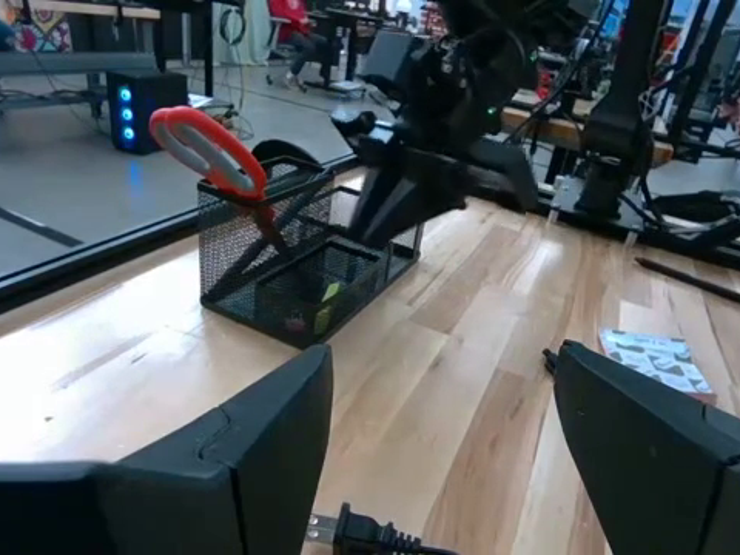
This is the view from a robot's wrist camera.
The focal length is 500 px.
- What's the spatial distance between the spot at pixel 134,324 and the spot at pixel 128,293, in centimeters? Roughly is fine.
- approximately 4 cm
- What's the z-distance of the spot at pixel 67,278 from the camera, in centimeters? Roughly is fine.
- approximately 39 cm
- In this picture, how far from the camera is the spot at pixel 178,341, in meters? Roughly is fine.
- approximately 0.34 m
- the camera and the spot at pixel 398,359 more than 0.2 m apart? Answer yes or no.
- yes
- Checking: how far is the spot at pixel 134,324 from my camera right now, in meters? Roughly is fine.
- approximately 0.35 m
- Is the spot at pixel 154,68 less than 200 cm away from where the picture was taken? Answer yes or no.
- no
